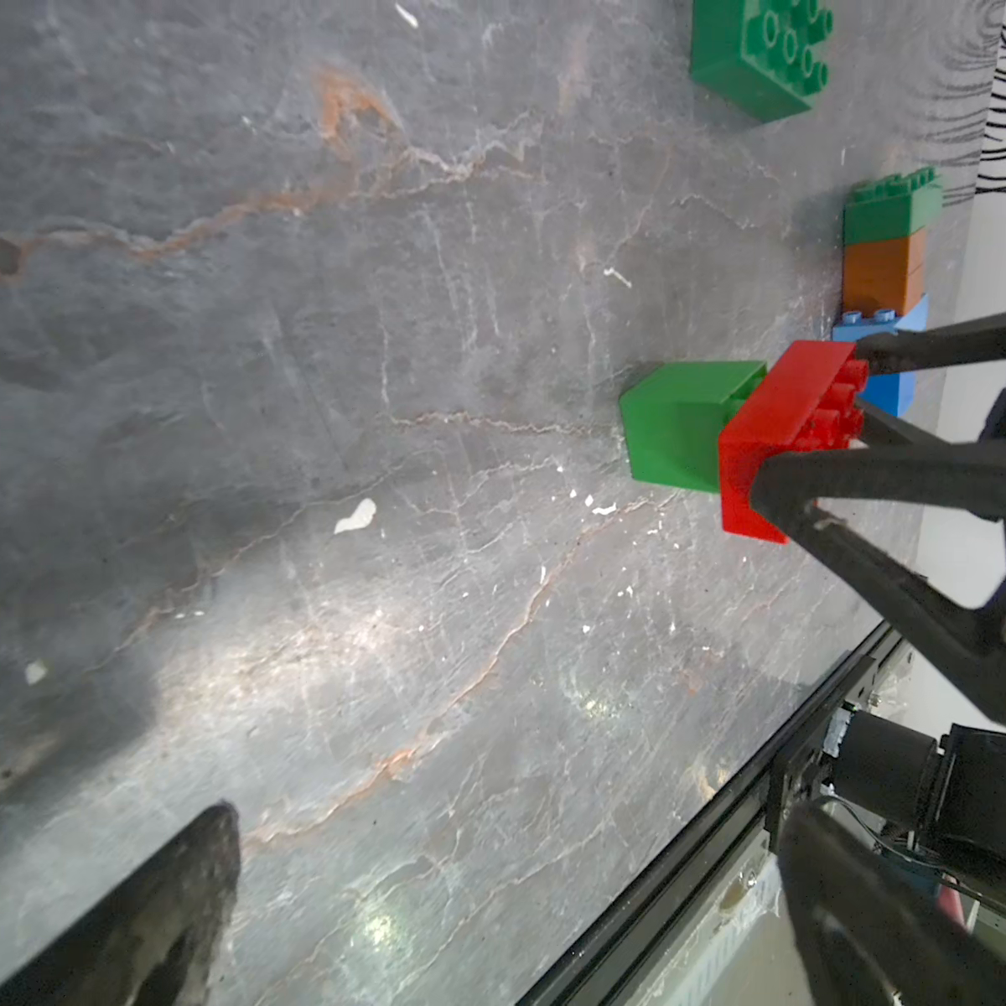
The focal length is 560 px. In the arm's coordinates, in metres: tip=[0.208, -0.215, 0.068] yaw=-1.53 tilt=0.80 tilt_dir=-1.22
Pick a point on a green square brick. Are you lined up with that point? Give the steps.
Green square brick: pixel (681, 407)
Going straight down, the gripper lands at: (331, 685)
Offset right in the image ≈ 0.114 m
Offset up in the image ≈ 0.056 m
Image right, in the arm's axes = (cos(yaw), sin(yaw)) = (cos(-1.53), sin(-1.53)) = (0.041, -0.999)
Image up, in the arm's axes = (-sin(yaw), cos(yaw)) = (0.999, 0.041)
Move = offset right × image right + offset up × image up = 0.114 × (0.041, -0.999) + 0.056 × (0.999, 0.041) = (0.061, -0.112) m
Goal = tip + move = (0.208, -0.215) + (0.061, -0.112) = (0.269, -0.327) m
Distance to move = √(0.061² + (-0.112)²) = 0.128 m
Lined up (within 0.02 m)? 0.128 ≥ 0.02, so no
